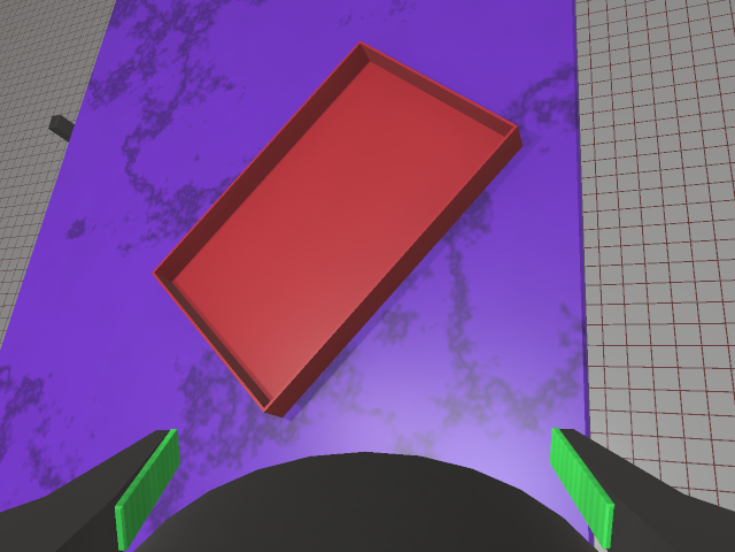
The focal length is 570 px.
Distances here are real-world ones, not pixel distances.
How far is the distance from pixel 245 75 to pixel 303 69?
68 millimetres

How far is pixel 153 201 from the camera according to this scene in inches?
21.57

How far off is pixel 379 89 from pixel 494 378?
26.6 centimetres

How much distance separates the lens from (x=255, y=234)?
48.0 cm

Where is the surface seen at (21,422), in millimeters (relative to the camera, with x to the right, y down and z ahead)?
(-310, 131, 508)

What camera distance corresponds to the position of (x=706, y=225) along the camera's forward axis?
47.53 inches

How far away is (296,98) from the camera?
52.4cm

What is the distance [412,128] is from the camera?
1.501ft

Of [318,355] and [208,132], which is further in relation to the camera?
[208,132]

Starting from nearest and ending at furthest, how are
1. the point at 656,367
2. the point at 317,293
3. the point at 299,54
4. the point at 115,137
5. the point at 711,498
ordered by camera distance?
1. the point at 317,293
2. the point at 299,54
3. the point at 115,137
4. the point at 711,498
5. the point at 656,367

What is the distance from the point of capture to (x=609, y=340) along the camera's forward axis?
119.8 cm

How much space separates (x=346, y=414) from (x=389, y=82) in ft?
0.91

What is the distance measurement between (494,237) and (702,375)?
935 mm

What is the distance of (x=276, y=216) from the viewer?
0.48 meters

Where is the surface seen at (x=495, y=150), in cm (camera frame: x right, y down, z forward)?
(8.9, -8.7, 39.5)

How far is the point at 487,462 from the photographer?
1.139ft

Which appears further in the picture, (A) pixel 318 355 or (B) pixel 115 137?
(B) pixel 115 137
